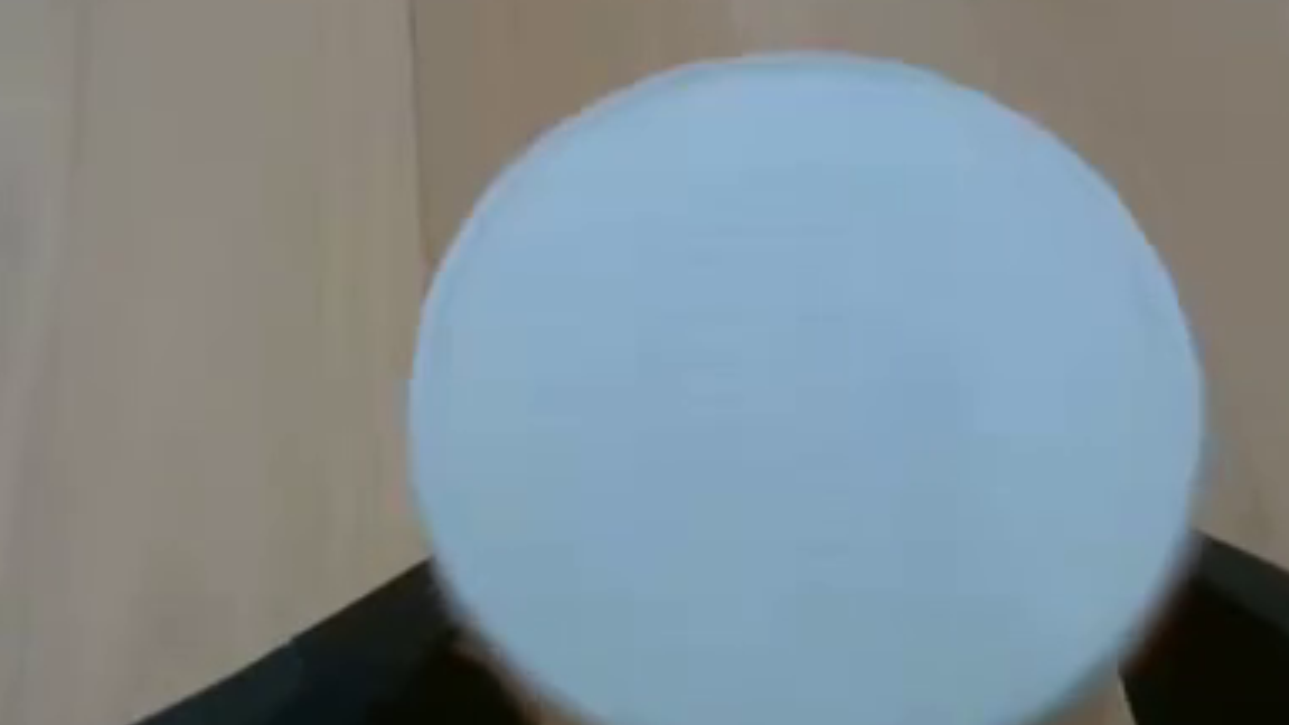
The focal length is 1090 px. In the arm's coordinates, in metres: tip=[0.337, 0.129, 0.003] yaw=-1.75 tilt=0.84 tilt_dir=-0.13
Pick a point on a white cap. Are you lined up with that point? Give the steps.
White cap: pixel (814, 391)
Spot straight below the gripper: (846, 577)
Offset right in the image ~ -0.003 m
Offset up in the image ~ -0.004 m
Image right, in the arm's axes = (cos(yaw), sin(yaw)) = (cos(-1.75), sin(-1.75)) = (-0.178, -0.984)
Image up, in the arm's axes = (-sin(yaw), cos(yaw)) = (0.984, -0.178)
Move = offset right * image right + offset up * image up = -0.003 * (-0.178, -0.984) + (-0.004) * (0.984, -0.178) = (-0.003, 0.004) m
Goal = tip + move = (0.337, 0.129) + (-0.003, 0.004) = (0.334, 0.133) m
Length of the move = sqrt((-0.003)**2 + 0.004**2) = 0.005 m
Lined up (within 0.02 m)? 0.005 < 0.02, so yes
